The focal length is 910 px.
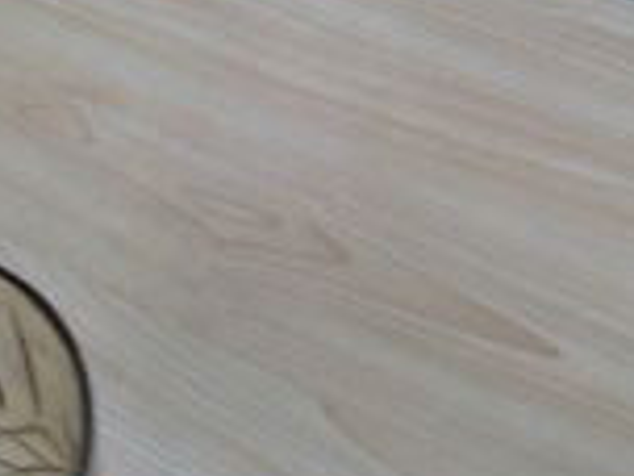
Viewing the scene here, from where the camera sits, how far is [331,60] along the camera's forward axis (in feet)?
1.15

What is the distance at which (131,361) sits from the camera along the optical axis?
0.872 feet

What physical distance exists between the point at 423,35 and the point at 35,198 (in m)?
0.17

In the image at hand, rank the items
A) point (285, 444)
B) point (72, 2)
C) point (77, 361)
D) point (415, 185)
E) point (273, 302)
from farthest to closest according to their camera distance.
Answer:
1. point (72, 2)
2. point (415, 185)
3. point (273, 302)
4. point (285, 444)
5. point (77, 361)

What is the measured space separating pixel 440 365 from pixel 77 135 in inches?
5.83

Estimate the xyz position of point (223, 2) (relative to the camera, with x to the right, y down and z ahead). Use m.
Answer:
(-0.039, -0.096, 0.365)

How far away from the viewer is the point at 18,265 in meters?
0.28

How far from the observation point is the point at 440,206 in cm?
31.2

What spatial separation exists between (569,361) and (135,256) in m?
0.14

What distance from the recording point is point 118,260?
11.26 inches

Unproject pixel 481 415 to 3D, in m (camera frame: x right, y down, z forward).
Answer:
(0.047, 0.051, 0.267)

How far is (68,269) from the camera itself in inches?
11.15

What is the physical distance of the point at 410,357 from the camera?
0.28m

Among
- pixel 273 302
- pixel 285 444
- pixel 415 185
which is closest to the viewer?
pixel 285 444

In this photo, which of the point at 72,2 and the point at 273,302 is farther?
the point at 72,2

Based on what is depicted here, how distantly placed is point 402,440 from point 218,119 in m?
0.14

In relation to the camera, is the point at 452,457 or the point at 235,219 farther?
the point at 235,219

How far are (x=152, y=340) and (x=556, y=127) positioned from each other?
0.17 meters

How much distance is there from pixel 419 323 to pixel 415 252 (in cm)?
2.7

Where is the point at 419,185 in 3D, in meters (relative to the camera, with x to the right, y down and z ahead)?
(0.035, -0.018, 0.317)

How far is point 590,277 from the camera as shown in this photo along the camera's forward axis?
0.985 ft

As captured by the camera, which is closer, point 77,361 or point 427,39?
point 77,361

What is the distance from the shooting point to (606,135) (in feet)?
1.12
